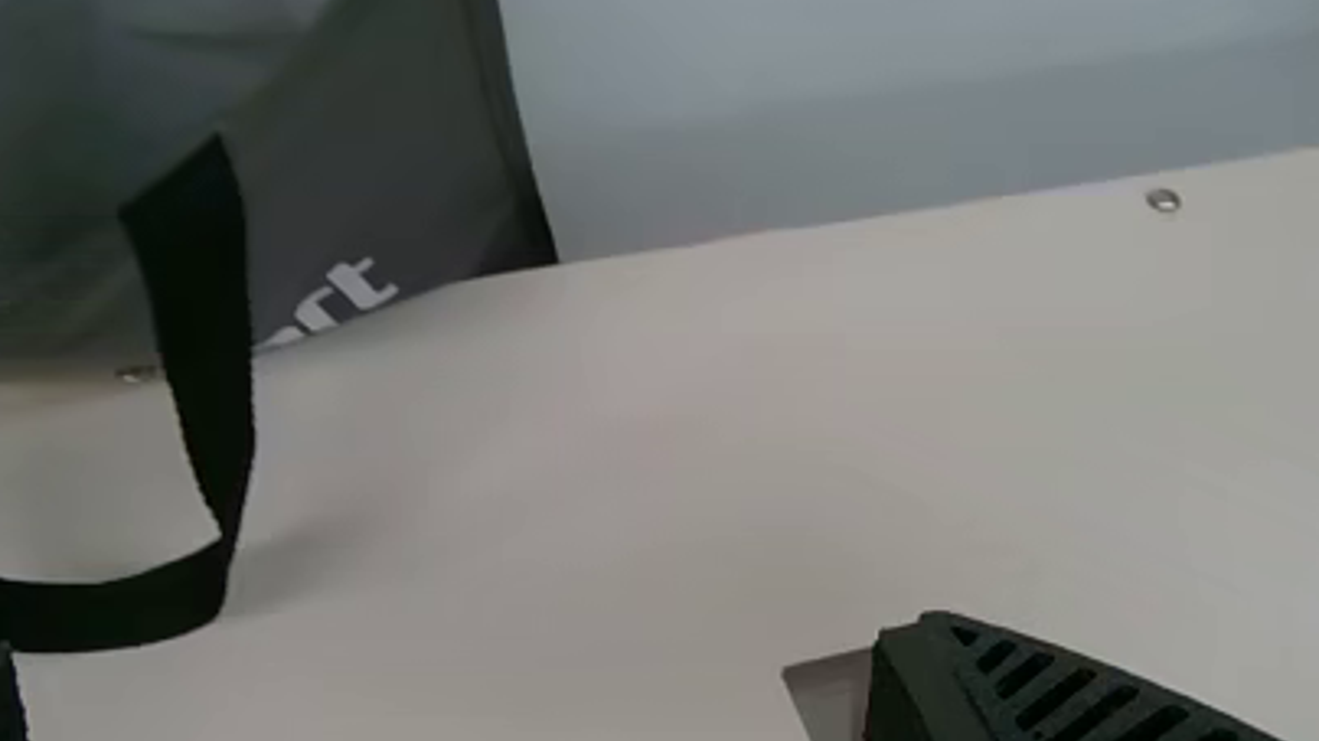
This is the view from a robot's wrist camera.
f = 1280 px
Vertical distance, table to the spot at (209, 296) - 6.3 inches
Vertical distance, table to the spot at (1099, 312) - 0.0 inches
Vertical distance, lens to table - 14.1 inches
